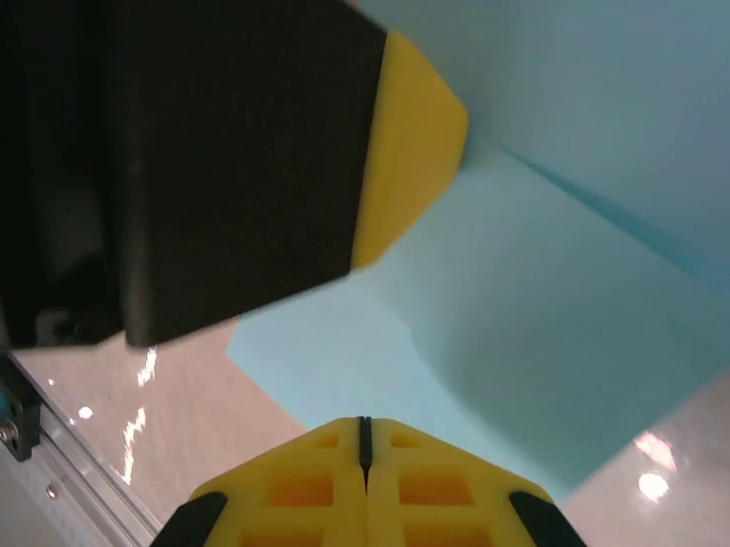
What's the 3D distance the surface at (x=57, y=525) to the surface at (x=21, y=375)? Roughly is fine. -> The distance of the surface at (x=57, y=525) from the surface at (x=21, y=375) is about 124 mm.
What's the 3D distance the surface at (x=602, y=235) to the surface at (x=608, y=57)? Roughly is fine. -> The distance of the surface at (x=602, y=235) from the surface at (x=608, y=57) is about 32 mm.
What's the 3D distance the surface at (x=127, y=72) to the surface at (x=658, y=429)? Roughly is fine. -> The distance of the surface at (x=127, y=72) from the surface at (x=658, y=429) is about 112 mm.
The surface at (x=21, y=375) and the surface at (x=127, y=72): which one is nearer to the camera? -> Of the two, the surface at (x=21, y=375) and the surface at (x=127, y=72), the one nearest the camera is the surface at (x=127, y=72).
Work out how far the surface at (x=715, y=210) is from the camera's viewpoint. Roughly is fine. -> Judging by eye, the surface at (x=715, y=210) is 77 mm from the camera.
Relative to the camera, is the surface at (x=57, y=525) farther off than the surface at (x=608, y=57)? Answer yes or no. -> yes
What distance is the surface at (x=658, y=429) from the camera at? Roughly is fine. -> The surface at (x=658, y=429) is at a depth of 92 mm.
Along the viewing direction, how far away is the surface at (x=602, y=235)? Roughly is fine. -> Looking through the camera, the surface at (x=602, y=235) is about 88 mm away.
